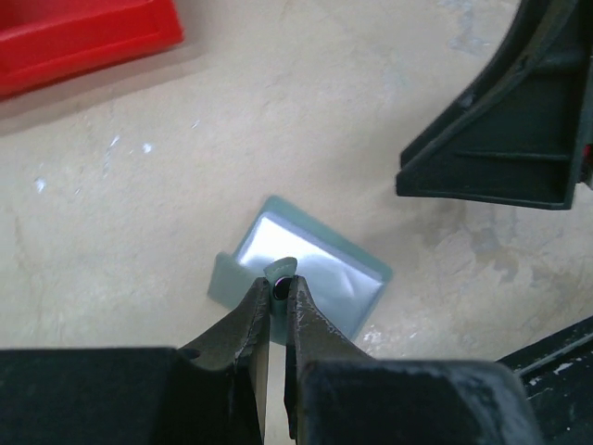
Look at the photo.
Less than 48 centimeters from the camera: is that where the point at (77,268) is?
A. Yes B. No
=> A
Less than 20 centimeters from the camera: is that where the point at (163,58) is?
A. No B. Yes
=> A
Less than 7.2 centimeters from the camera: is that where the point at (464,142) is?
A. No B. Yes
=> A
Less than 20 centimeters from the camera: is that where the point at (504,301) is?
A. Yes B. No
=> B
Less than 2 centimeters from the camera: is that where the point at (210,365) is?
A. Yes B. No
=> B
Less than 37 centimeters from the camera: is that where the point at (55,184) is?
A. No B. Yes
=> B
